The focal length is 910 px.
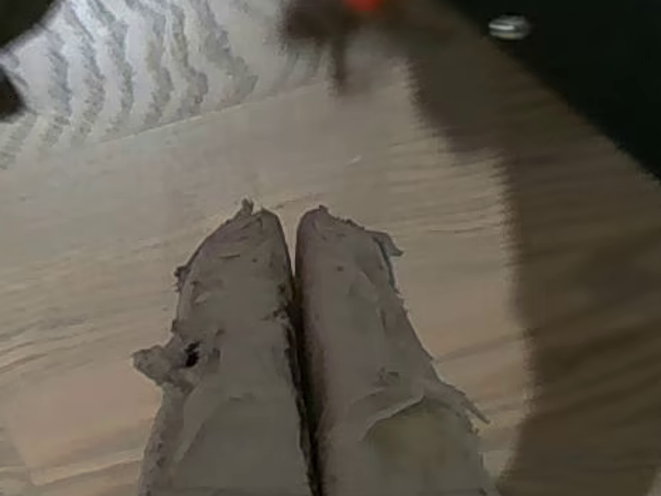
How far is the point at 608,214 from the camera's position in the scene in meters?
0.535

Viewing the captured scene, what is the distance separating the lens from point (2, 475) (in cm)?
56.0

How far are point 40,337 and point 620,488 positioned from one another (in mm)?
389

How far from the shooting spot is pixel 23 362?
529 mm

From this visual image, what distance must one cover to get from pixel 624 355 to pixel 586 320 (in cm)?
3.7

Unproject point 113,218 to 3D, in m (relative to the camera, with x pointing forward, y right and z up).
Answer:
(0.502, -0.123, 0.016)

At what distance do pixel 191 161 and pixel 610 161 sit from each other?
22.9cm

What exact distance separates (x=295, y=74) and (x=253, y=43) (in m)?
0.028

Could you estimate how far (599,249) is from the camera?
1.784 feet

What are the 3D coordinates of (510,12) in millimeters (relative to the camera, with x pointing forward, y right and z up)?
(337, 62, 83)

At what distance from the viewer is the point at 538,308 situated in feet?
1.820

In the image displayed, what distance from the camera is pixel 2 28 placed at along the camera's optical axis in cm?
45.6

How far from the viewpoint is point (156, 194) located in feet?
1.639

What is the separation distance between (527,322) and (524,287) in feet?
0.078

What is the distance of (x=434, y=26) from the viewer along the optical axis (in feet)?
1.585

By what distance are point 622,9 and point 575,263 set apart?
228mm

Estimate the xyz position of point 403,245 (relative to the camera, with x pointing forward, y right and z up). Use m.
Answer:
(0.529, 0.039, 0.001)

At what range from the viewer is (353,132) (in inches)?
19.68
